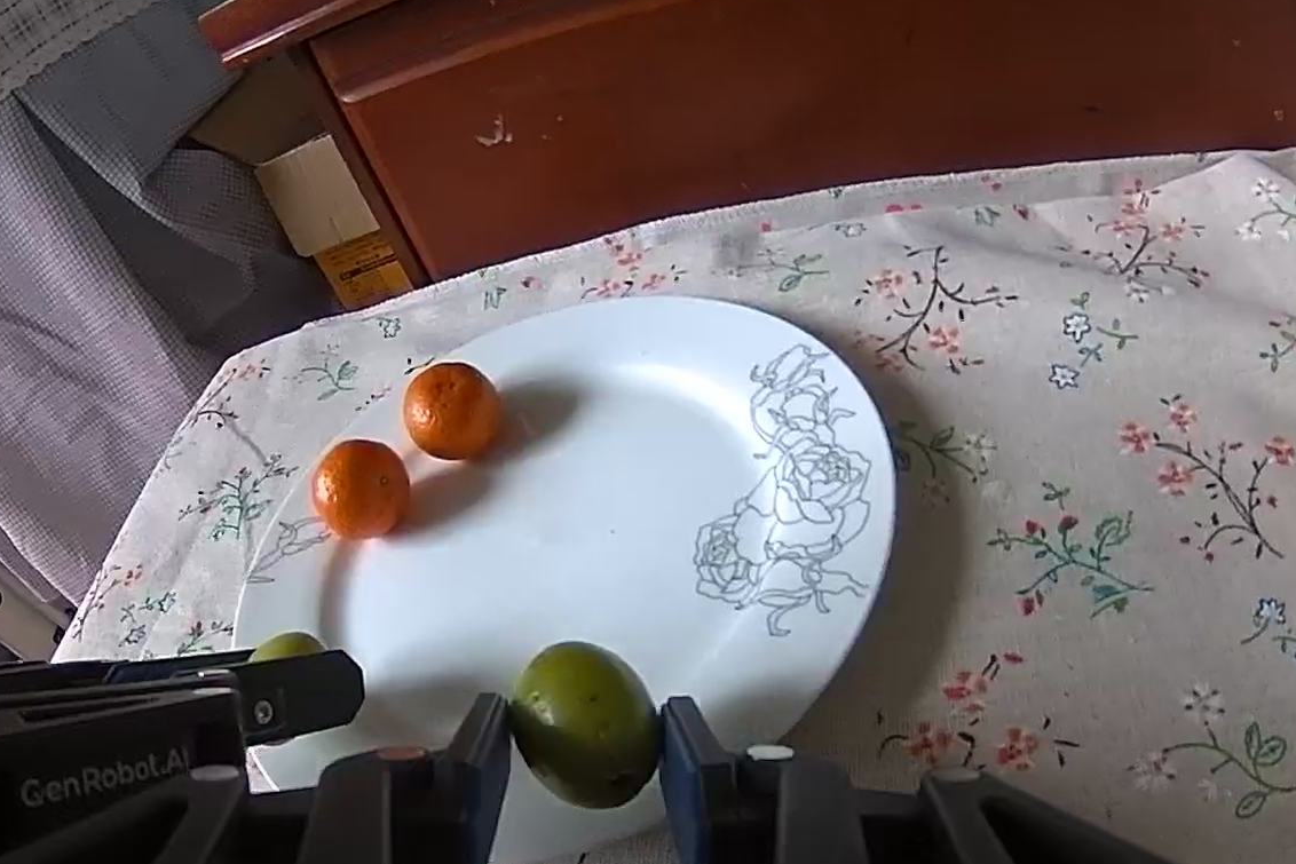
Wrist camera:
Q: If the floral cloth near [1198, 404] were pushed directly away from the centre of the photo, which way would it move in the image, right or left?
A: Right.
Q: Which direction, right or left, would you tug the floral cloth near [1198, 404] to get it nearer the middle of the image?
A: Left.
